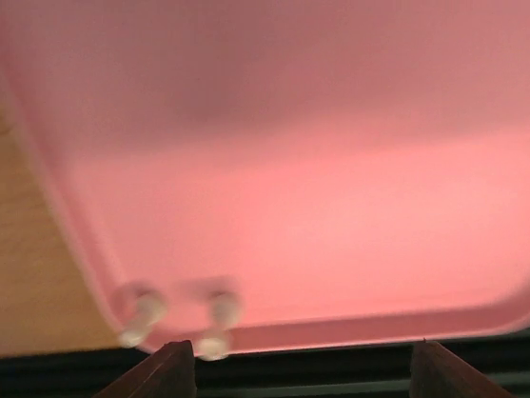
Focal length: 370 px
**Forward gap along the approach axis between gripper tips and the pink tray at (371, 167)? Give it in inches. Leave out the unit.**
3

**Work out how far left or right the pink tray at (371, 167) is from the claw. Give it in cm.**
3 to the right

